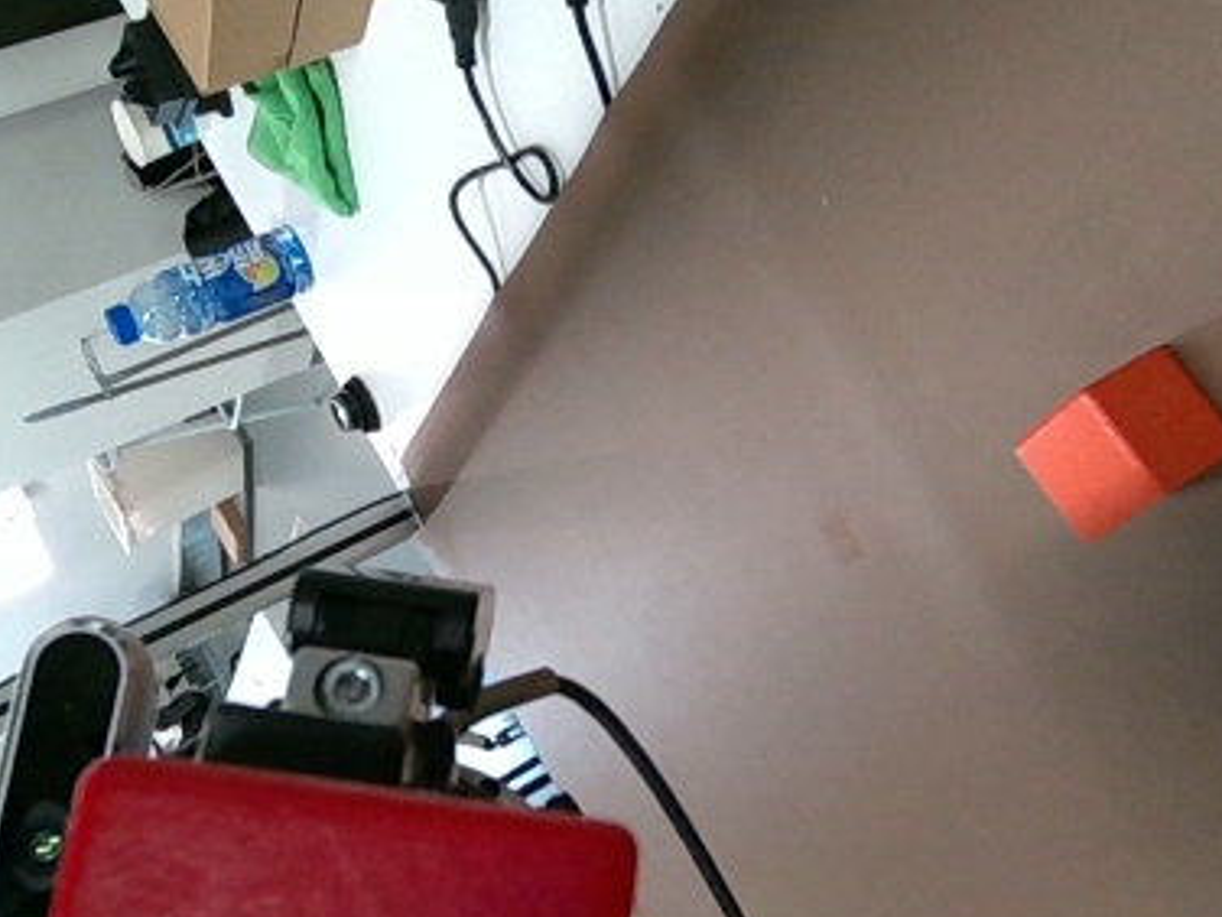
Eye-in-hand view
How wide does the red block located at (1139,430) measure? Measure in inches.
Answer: 2.6 in, roughly.
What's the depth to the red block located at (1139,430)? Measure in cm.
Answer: Its depth is about 46.6 cm.
